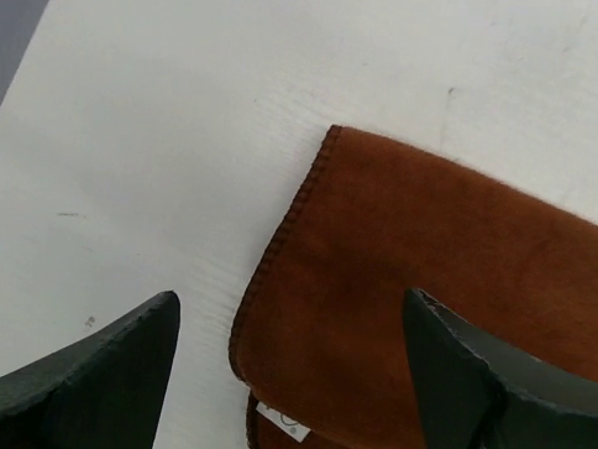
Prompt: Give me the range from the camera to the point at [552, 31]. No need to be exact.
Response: About 0.19 metres

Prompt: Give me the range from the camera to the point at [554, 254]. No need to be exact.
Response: About 0.18 metres

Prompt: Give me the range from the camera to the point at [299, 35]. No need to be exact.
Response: About 0.20 metres

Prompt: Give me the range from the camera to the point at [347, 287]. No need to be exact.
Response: About 0.20 metres

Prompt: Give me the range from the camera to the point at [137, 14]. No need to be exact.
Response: About 0.21 metres

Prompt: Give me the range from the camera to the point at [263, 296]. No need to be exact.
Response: About 0.20 metres

